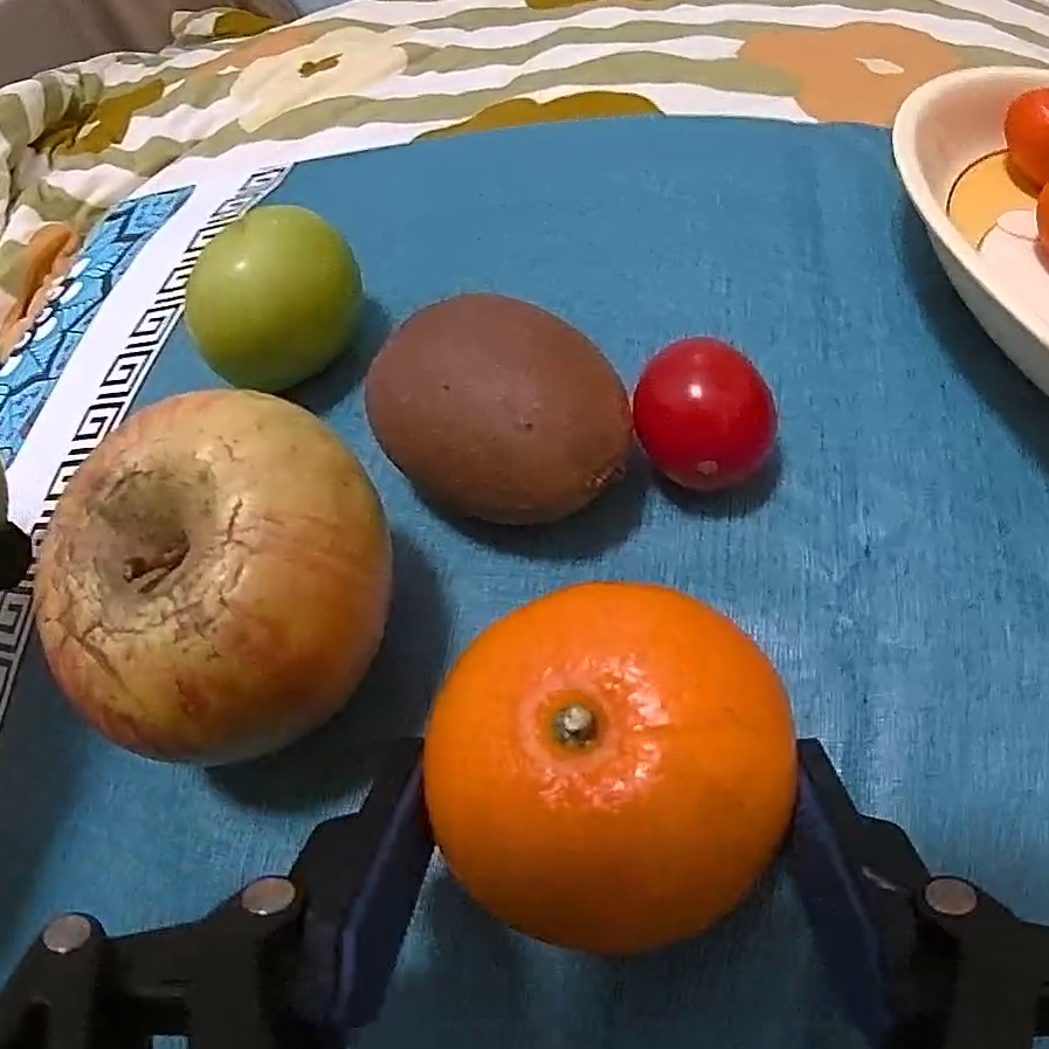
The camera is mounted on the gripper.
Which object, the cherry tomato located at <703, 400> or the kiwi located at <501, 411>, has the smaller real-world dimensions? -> The cherry tomato.
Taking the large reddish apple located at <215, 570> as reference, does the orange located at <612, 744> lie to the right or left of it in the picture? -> Right.
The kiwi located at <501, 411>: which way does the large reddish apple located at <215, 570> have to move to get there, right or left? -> Right.
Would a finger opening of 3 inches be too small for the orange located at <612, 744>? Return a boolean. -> False
